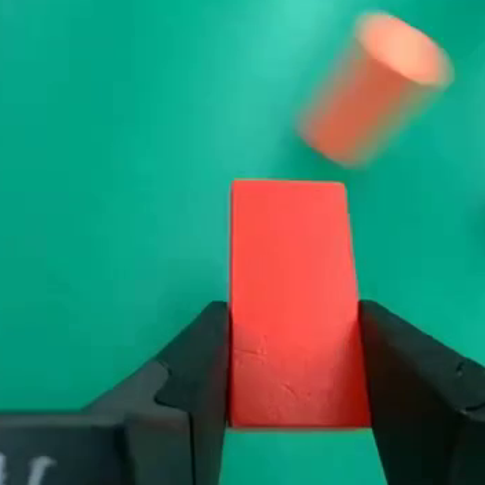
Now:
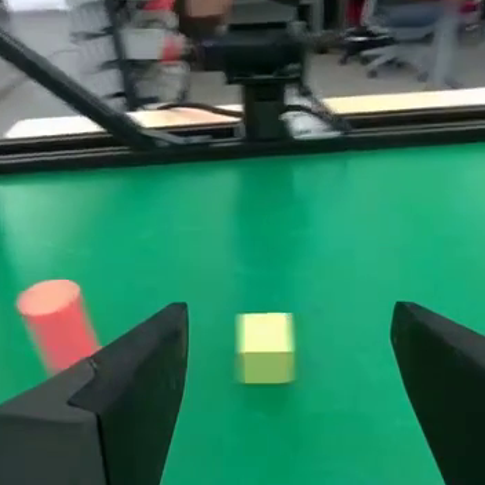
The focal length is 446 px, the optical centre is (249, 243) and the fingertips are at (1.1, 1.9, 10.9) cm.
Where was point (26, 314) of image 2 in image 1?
[374, 55]
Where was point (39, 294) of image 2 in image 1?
[401, 37]
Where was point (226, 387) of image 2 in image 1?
[478, 234]
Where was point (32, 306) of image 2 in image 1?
[389, 49]
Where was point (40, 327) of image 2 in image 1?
[376, 78]
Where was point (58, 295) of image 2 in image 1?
[429, 65]
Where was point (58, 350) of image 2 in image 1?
[361, 123]
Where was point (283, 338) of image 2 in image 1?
out of view
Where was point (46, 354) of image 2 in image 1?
[344, 114]
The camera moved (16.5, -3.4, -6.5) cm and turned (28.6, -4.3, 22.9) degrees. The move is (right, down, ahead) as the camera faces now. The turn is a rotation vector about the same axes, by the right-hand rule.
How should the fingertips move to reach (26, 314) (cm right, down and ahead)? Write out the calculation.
In image 1: (374, 55)
Lens distortion: small
With the camera's turn undone = (374, 55) rotated by (-28.6, 4.3, -22.9) degrees = (362, 244)
Disparity in x = 362 - 26 = 336 px
Pixels from centre = 362 - 249 = 113 px
Depth = (focal length · move right - pixels from centre · move ahead) / disparity = (446 · 16.5 - 113 · (-6.5)) / 336 = (7359 - (-734.5)) / 336 = 8093.5 / 336 = 24.1 cm
Right of the camera = (x - centre x) · depth / focal length = (26 - 249) · 24.1 / 446 = -12.1 cm
Down from the camera = (y - centre y) · depth / focal length = (314 - 243) · 24.1 / 446 = 3.8 cm
Offset = (right, down, depth) - fingertips = (-12.1, 3.8, 24.1) - (1.1, 1.9, 10.9) = (-13.2, 1.9, 13.2) cm
Between the fingers? no
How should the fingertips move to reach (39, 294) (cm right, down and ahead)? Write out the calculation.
In image 1: (401, 37)
Lens distortion: small
With the camera's turn undone = (401, 37) rotated by (-28.6, 4.3, -22.9) degrees = (376, 222)
Disparity in x = 376 - 39 = 337 px
Pixels from centre = 376 - 249 = 127 px
Depth = (focal length · move right - pixels from centre · move ahead) / disparity = (446 · 16.5 - 127 · (-6.5)) / 337 = (7359 - (-825.5)) / 337 = 8184.5 / 337 = 24.3 cm
Right of the camera = (x - centre x) · depth / focal length = (39 - 249) · 24.3 / 446 = -11.4 cm
Down from the camera = (y - centre y) · depth / focal length = (294 - 243) · 24.3 / 446 = 2.8 cm
Offset = (right, down, depth) - fingertips = (-11.4, 2.8, 24.3) - (1.1, 1.9, 10.9) = (-12.5, 0.9, 13.4) cm
Between the fingers? no
